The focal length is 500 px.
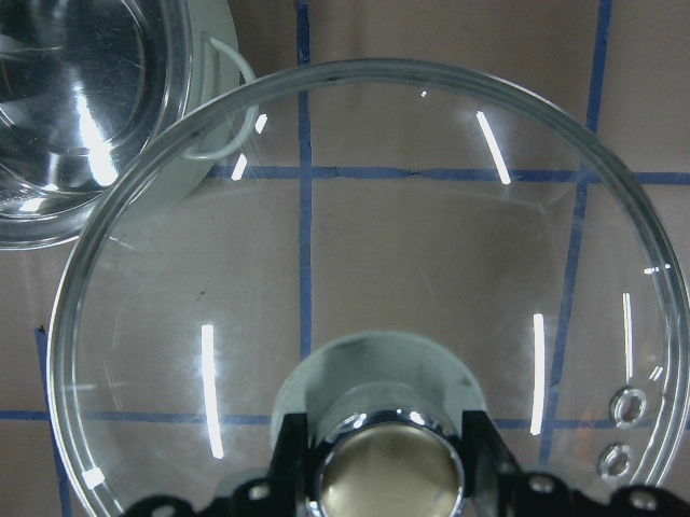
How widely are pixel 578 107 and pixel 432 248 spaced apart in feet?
0.54

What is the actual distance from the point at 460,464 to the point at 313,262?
0.32m

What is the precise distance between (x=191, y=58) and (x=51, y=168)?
173 millimetres

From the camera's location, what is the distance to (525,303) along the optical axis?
45.2 centimetres

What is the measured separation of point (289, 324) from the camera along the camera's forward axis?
0.46m

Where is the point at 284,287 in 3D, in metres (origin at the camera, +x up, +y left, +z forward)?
(-0.026, 0.057, 0.450)

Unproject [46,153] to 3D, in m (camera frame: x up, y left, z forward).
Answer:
(0.079, 0.226, 0.376)

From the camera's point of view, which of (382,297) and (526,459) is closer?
(382,297)

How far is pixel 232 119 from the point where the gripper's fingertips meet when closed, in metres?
0.12

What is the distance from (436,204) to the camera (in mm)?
431

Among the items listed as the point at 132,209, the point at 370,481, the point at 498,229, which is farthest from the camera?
the point at 498,229

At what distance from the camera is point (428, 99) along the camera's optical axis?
41.2cm

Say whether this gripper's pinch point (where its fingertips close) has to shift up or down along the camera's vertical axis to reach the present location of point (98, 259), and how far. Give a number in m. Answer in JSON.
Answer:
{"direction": "up", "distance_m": 0.057}

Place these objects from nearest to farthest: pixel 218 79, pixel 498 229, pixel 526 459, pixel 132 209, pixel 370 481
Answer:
1. pixel 370 481
2. pixel 132 209
3. pixel 218 79
4. pixel 498 229
5. pixel 526 459

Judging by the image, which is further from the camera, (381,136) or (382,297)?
(382,297)

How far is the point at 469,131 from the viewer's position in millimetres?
417

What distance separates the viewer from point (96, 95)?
37.2cm

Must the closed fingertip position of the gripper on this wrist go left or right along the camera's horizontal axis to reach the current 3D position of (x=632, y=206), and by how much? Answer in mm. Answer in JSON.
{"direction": "right", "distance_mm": 95}

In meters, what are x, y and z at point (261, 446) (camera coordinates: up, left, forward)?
(-0.176, 0.080, 0.470)

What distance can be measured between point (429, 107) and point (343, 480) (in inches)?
13.52

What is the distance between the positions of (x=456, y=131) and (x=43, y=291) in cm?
39.1

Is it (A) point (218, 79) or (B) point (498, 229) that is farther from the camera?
(B) point (498, 229)

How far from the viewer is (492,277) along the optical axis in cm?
44.7

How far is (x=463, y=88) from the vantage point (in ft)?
0.60

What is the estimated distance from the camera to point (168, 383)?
0.46 m

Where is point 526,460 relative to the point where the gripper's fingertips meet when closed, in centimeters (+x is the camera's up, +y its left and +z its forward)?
(-13.9, -16.3, 32.8)
